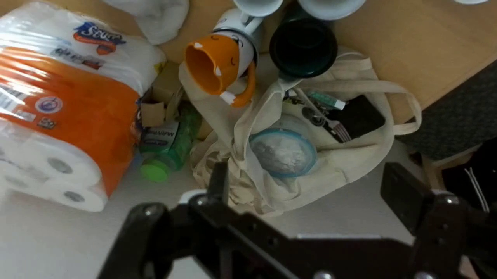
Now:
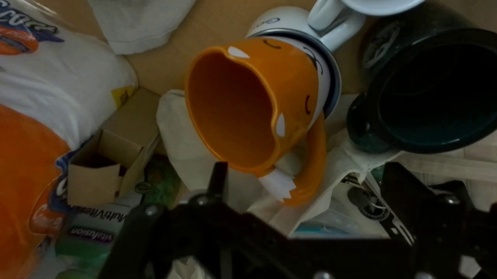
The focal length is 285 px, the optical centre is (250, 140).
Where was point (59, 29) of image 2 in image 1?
[122, 36]
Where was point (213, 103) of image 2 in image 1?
[199, 65]
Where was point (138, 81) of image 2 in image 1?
[166, 58]
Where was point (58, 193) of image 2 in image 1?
[138, 118]
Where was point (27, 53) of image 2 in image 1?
[112, 52]
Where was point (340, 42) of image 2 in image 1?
[254, 28]
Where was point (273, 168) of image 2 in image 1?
[224, 90]
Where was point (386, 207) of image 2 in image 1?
[321, 116]
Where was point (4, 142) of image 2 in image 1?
[115, 94]
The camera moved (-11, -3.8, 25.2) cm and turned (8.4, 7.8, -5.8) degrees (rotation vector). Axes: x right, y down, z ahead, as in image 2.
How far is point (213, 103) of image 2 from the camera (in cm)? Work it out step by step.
In image 1: (199, 65)
Lens distortion: small
Corrected for the turn = (199, 65) rotated by (-8.4, -7.8, 5.8) degrees = (166, 100)
Disparity in x = 166 - 213 = -47 px
Pixels from centre = 166 - 250 = -84 px
Depth = (focal length * move right - pixels from centre * move ahead) / disparity = (285 * (-11) - (-84) * 25.2) / (-47) = (-3135 - (-2116.8)) / (-47) = -1018.2 / (-47) = 21.7 cm
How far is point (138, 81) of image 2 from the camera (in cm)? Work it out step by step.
In image 1: (166, 58)
Lens distortion: small
Corrected for the turn = (166, 58) rotated by (-8.4, -7.8, 5.8) degrees = (132, 89)
Disparity in y = 89 - 81 = 8 px, too small to triangulate
Depth ≈ 34.6 cm
